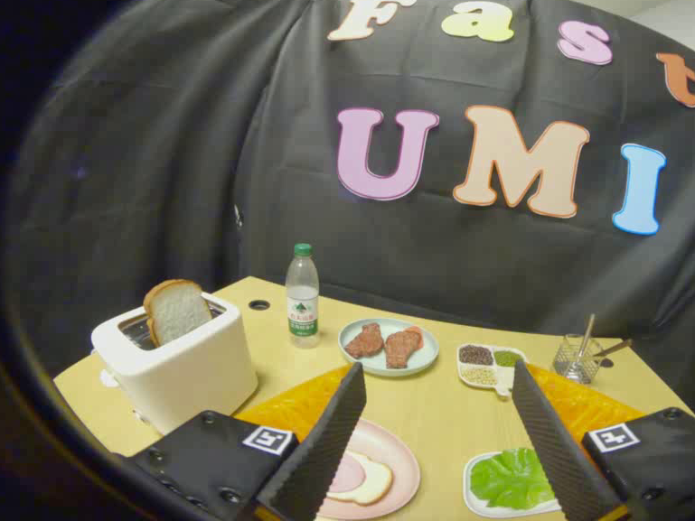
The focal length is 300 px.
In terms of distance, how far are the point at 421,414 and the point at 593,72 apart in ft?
3.67

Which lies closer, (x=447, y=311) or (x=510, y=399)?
(x=510, y=399)

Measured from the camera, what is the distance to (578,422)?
0.06 m

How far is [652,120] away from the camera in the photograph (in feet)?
1.39

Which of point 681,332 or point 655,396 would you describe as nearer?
point 655,396

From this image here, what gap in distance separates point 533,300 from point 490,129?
586mm

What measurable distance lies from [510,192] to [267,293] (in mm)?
765

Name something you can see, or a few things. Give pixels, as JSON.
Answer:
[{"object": "white tray", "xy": [476, 503]}]

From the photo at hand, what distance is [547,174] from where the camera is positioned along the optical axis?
632 millimetres

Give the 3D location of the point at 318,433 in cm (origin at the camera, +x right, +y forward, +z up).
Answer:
(-1.6, 8.5, -6.6)

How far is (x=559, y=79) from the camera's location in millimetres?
539

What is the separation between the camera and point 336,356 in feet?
1.84

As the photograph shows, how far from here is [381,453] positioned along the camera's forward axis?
0.30 metres

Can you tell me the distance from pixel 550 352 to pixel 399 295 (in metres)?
0.48

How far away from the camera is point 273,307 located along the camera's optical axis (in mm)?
768

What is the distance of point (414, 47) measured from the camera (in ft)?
2.27

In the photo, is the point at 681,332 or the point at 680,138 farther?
the point at 681,332

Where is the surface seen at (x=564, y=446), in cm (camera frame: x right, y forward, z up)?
(5.7, 5.4, -6.8)
